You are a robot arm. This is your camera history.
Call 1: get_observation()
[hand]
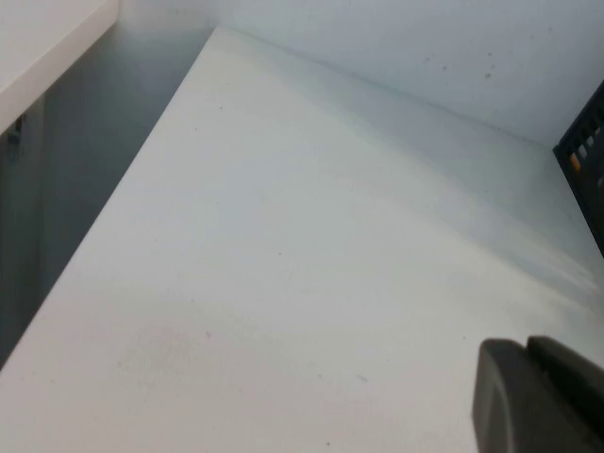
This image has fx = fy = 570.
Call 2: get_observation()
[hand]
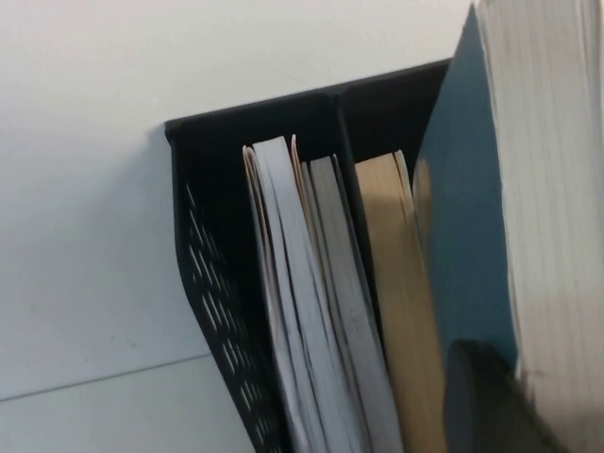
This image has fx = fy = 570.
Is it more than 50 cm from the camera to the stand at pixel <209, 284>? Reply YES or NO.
NO
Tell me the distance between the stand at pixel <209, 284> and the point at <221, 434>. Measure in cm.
27.6 cm
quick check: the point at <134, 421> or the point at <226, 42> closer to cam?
The point at <226, 42>
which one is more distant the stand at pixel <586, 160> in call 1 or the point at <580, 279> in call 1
The stand at pixel <586, 160> in call 1
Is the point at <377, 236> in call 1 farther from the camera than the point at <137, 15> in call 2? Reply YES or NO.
YES
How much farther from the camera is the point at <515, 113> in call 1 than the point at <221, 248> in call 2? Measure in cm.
27.3 cm
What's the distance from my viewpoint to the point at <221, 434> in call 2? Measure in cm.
49.4 cm
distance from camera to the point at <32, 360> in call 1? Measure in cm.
24.3 cm
